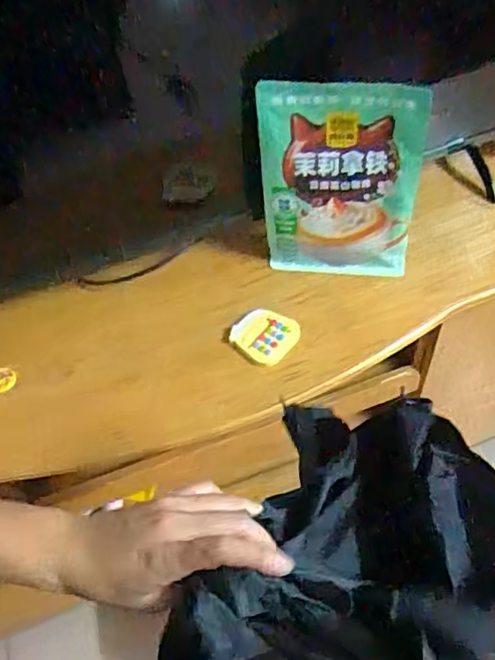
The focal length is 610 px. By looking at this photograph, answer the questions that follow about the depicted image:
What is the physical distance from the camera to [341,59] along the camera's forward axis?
0.782 meters

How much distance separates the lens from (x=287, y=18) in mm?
692

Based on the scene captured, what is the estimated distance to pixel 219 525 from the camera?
1.175 feet

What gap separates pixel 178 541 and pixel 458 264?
2.240 ft

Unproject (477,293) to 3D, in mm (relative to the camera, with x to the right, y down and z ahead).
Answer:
(329, -49, 858)

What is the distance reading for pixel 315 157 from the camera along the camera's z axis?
785 millimetres

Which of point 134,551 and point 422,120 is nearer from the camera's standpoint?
point 134,551

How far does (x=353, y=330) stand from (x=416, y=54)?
0.346m

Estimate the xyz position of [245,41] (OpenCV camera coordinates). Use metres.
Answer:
(0.001, -0.300, 0.708)

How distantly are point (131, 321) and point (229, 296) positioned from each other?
141 mm

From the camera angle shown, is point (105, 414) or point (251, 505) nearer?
point (251, 505)

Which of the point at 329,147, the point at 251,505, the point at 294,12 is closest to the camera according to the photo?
the point at 251,505

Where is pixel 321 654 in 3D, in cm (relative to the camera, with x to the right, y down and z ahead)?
(4.3, 19.6, 33.8)

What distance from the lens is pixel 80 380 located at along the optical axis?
0.833 meters

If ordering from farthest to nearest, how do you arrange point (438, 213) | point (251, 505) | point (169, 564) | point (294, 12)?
point (438, 213) > point (294, 12) > point (251, 505) > point (169, 564)

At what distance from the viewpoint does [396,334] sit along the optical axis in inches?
32.18

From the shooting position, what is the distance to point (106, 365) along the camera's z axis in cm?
84.4

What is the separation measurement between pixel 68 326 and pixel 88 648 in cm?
84.4

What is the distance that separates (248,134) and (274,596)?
1.950 ft

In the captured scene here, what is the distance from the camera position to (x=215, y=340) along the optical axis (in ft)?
2.791

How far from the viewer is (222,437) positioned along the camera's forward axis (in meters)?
0.766

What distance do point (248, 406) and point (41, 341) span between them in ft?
0.993

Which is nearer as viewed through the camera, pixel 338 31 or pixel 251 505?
pixel 251 505
